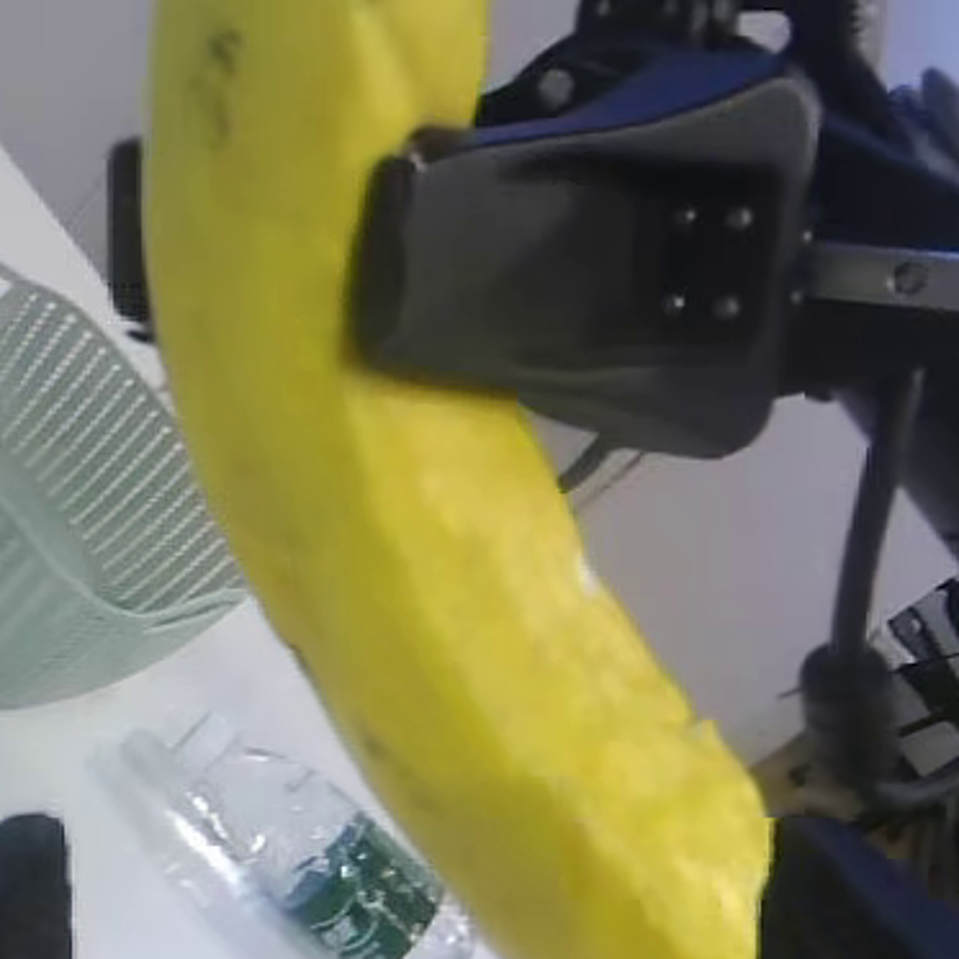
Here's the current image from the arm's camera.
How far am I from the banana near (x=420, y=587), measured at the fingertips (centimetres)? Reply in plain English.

7 cm, roughly.

